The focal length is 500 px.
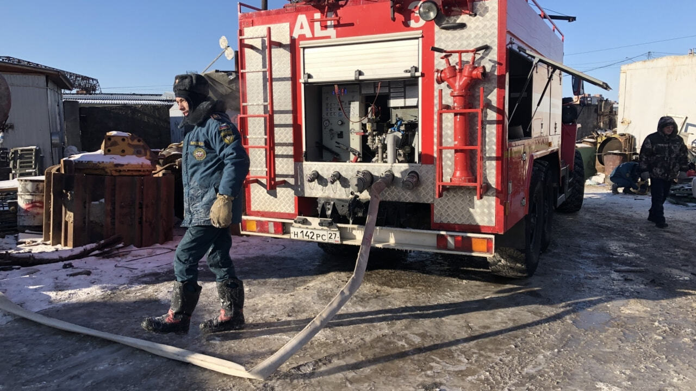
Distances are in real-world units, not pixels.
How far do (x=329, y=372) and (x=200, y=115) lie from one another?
7.49ft

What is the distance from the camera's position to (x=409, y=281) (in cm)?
559

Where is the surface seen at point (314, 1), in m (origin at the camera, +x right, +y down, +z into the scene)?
(-0.34, -1.95, 5.04)

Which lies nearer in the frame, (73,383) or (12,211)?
(73,383)

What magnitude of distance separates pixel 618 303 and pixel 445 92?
8.66 feet

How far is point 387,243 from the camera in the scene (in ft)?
16.5

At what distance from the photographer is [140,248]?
7.06 m

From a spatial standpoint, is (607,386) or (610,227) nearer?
(607,386)

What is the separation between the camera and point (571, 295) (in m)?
5.10

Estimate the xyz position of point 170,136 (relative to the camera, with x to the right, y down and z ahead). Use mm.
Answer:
(-7868, -2615, 22188)

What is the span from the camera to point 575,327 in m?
4.24

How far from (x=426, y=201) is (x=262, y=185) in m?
1.86

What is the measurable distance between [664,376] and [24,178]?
27.6 feet

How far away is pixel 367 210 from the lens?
5.14 metres

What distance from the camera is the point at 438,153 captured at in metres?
4.66

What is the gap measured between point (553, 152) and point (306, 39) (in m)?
3.96

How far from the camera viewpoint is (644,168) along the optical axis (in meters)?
9.18

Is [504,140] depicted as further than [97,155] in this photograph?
No

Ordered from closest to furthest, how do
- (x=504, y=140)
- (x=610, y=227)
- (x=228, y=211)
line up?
1. (x=228, y=211)
2. (x=504, y=140)
3. (x=610, y=227)

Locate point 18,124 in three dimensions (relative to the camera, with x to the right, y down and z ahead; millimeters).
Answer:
(-10694, -2301, 16234)

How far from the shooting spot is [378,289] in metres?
5.29

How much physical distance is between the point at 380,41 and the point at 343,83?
29.3 inches

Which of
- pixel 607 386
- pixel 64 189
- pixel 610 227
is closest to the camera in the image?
pixel 607 386
